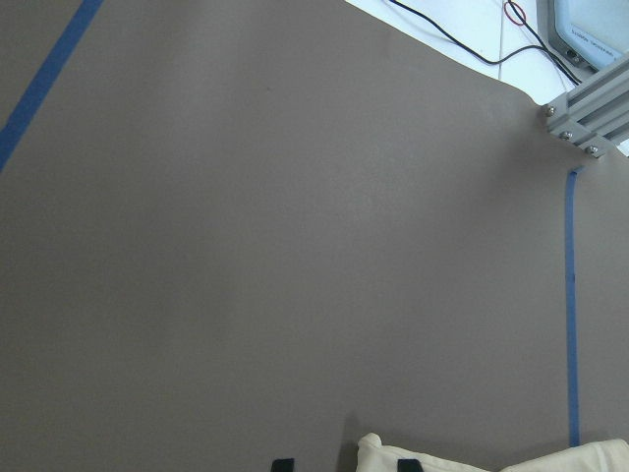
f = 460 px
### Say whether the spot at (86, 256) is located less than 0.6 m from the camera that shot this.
yes

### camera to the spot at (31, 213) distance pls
23.3 cm

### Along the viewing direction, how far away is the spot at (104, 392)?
22.0 cm

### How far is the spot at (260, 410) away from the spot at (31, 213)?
15.6 cm

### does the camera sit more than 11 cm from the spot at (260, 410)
yes

